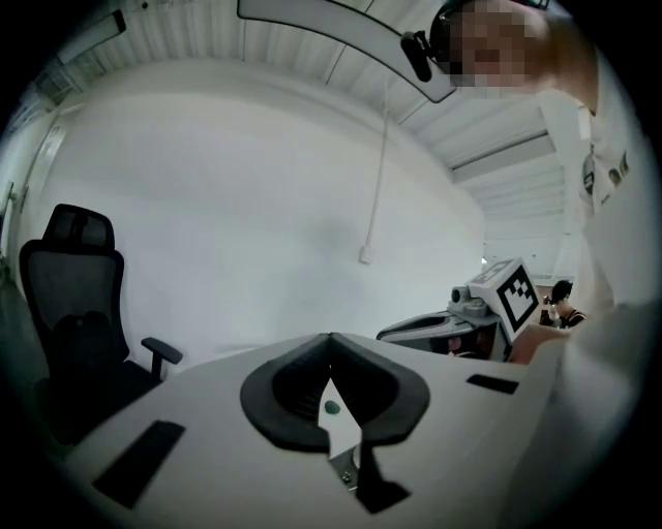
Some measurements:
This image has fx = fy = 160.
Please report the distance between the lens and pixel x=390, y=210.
101.0 centimeters
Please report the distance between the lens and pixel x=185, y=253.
58.7 centimeters
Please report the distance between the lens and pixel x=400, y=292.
102.8 centimeters
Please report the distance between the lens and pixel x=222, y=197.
65.3 centimeters
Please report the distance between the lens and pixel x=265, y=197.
72.8 centimeters
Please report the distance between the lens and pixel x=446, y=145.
112.9 centimeters
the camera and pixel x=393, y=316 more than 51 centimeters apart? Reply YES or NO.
YES
